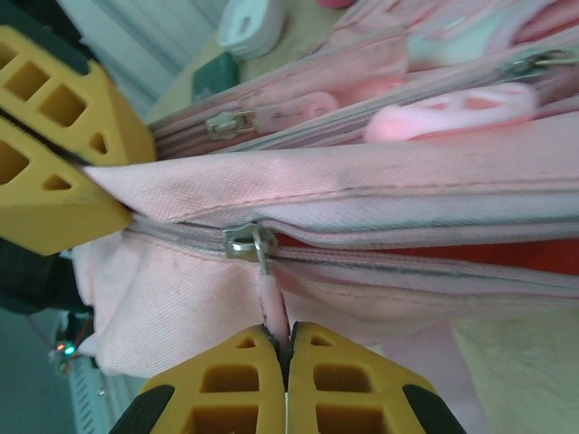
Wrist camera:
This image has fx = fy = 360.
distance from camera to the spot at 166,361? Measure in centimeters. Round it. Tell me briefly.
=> About 11cm.
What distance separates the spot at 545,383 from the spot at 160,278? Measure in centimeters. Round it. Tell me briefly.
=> Straight line: 22cm.
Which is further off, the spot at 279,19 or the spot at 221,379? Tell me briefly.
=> The more distant is the spot at 279,19.
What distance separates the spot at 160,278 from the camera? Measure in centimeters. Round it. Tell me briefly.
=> 11cm.
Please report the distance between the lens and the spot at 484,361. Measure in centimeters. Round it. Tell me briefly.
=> 22cm or so.
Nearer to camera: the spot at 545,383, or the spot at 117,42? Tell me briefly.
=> Closer: the spot at 545,383
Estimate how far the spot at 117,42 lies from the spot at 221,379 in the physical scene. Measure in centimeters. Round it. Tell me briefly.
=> Best guess: 68cm.
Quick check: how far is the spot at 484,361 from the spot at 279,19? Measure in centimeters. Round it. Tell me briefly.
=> About 46cm, straight-line.
